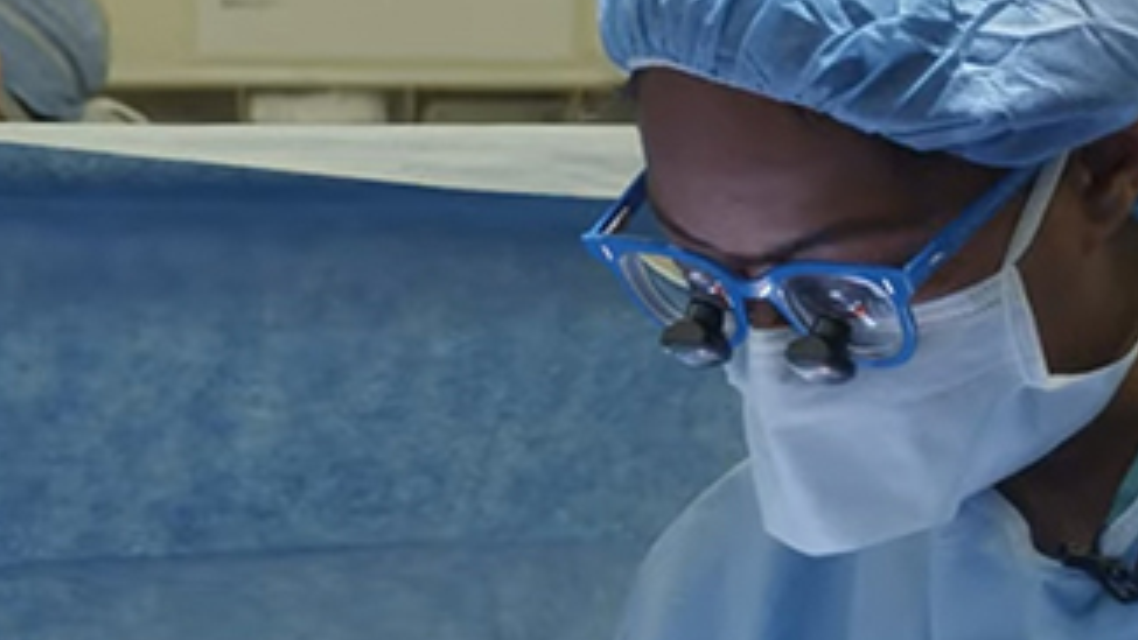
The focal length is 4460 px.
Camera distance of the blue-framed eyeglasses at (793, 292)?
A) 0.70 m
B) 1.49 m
B) 1.49 m
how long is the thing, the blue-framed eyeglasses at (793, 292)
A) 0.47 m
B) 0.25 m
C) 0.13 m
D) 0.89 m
C) 0.13 m
